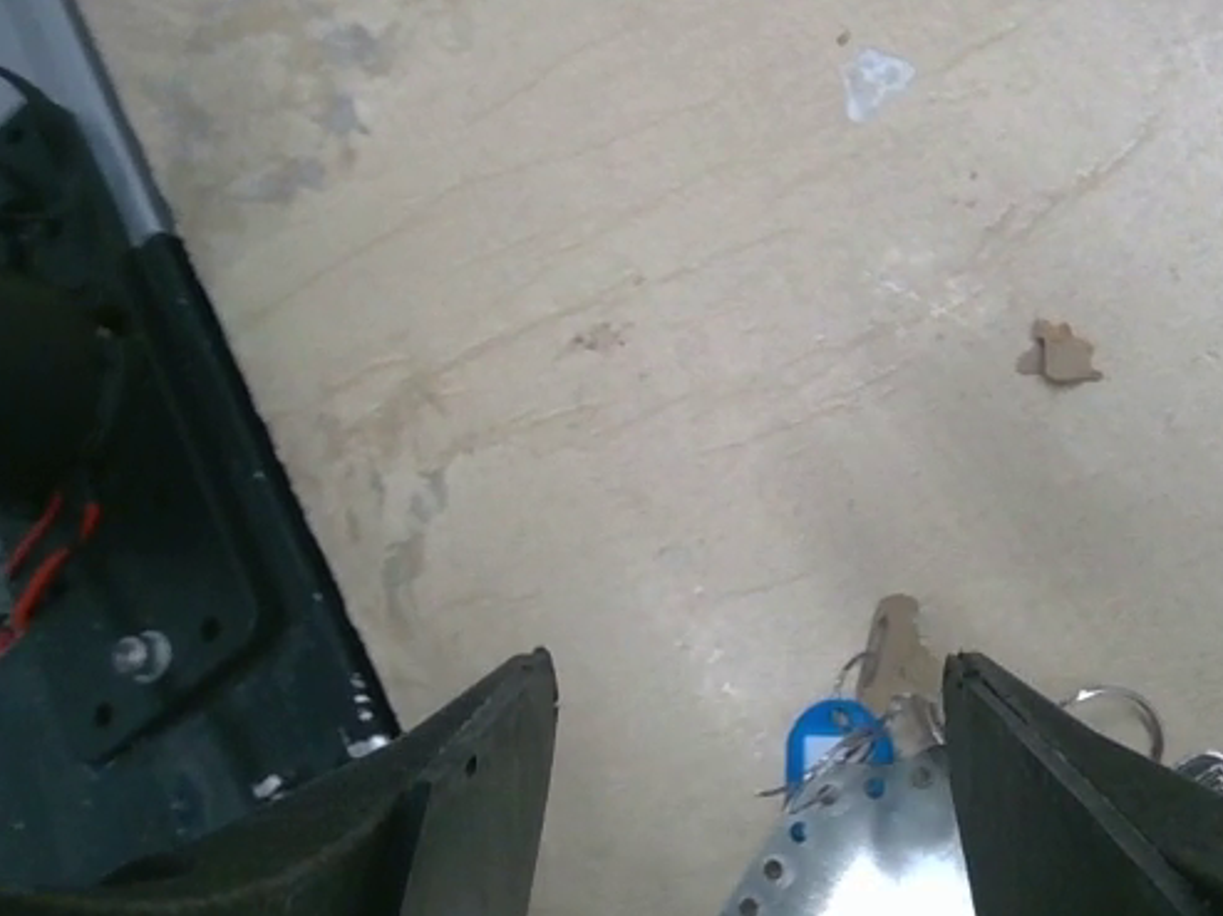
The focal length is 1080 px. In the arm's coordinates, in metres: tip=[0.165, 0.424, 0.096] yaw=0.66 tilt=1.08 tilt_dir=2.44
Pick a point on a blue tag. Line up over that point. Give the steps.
Blue tag: at (834, 716)
Going straight down, the gripper lands at: (887, 754)
Error right in the picture ≈ -0.010 m
Error up in the picture ≈ 0.008 m
Picture right, in the arm's axes = (cos(yaw), sin(yaw)) = (cos(0.66), sin(0.66)) = (0.790, 0.613)
Picture up, in the arm's axes = (-sin(yaw), cos(yaw)) = (-0.613, 0.790)
Move = error right × picture right + error up × picture up = -0.010 × (0.790, 0.613) + 0.008 × (-0.613, 0.790) = (-0.013, 0.000) m
New position = tip + move = (0.165, 0.424) + (-0.013, 0.000) = (0.152, 0.424) m
Length of the move = √((-0.013)² + 0.000²) = 0.013 m
Lined up before the move (within 0.02 m)? 0.013 < 0.02, so yes
